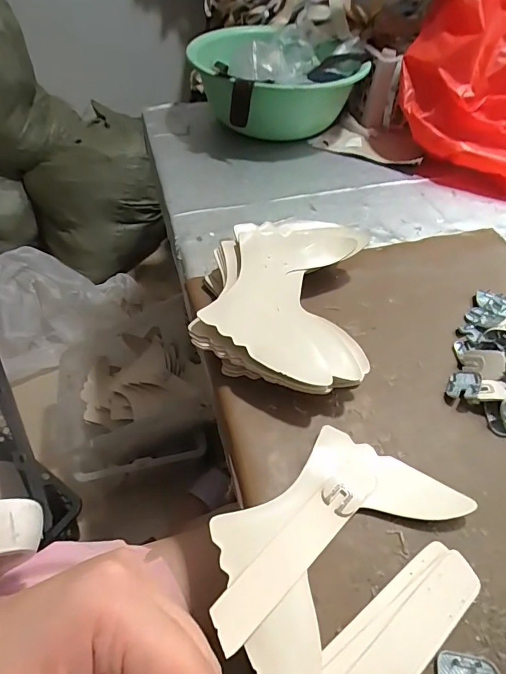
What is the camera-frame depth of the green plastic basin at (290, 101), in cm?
75.4
